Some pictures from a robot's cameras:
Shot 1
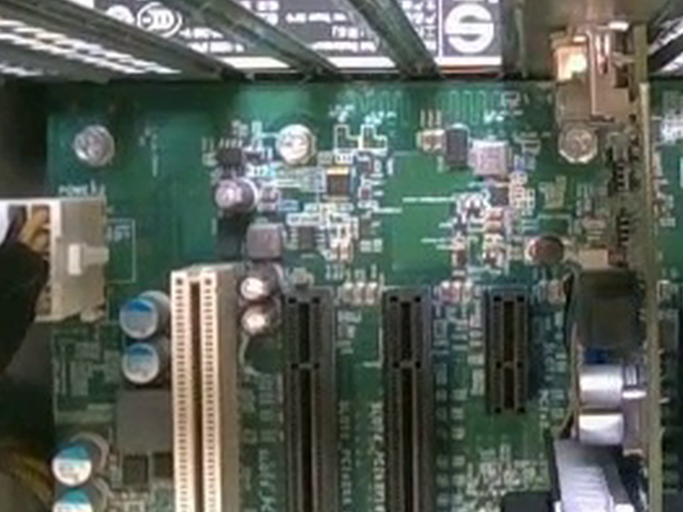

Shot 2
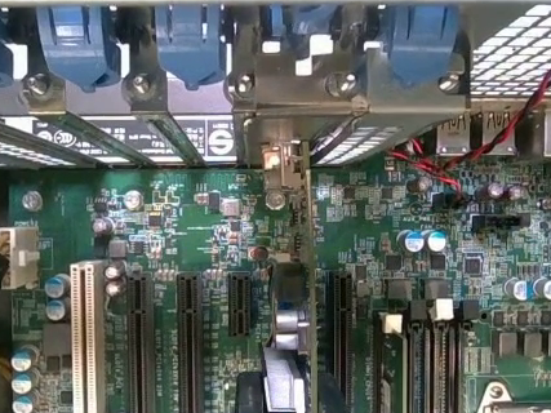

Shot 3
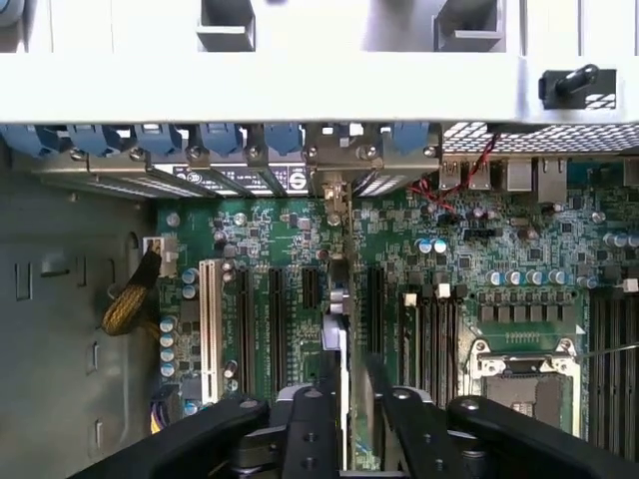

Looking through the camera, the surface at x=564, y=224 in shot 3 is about 24.9 centimetres away.
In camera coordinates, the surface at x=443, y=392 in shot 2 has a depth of 21.3 centimetres.
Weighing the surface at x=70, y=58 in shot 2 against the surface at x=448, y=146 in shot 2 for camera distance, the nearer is the surface at x=70, y=58 in shot 2.
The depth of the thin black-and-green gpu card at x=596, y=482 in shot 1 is 13.9 centimetres.
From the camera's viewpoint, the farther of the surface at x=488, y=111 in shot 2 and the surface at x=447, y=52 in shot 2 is the surface at x=488, y=111 in shot 2.
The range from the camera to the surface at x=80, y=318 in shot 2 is 19.3 centimetres.
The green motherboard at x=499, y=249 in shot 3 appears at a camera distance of 24.9 centimetres.
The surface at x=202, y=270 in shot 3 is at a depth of 23.4 centimetres.
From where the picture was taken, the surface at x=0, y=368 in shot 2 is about 19.8 centimetres away.
